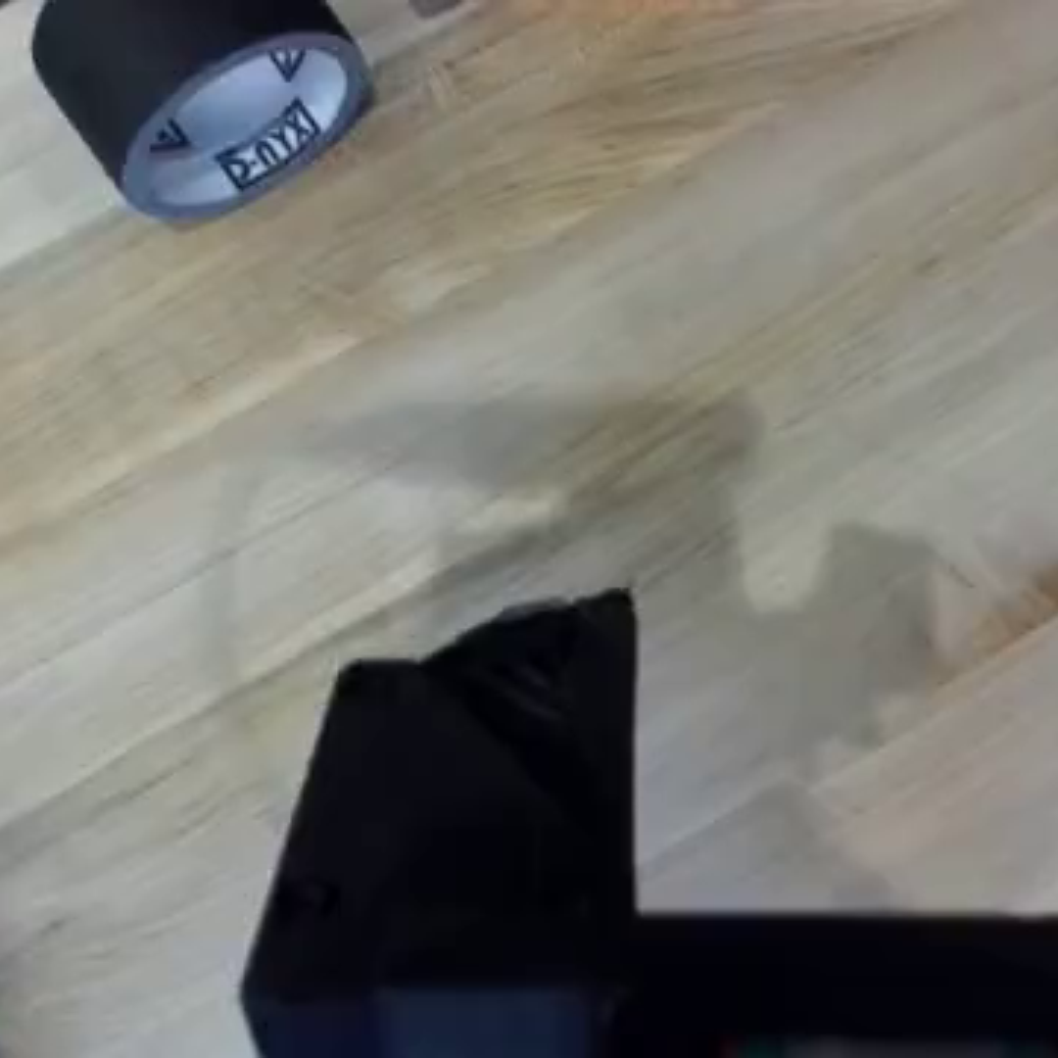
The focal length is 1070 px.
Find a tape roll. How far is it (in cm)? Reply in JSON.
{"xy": [254, 113], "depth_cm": 40.0}
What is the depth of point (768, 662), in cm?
41.8
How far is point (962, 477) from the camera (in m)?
0.422
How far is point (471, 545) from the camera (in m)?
0.412
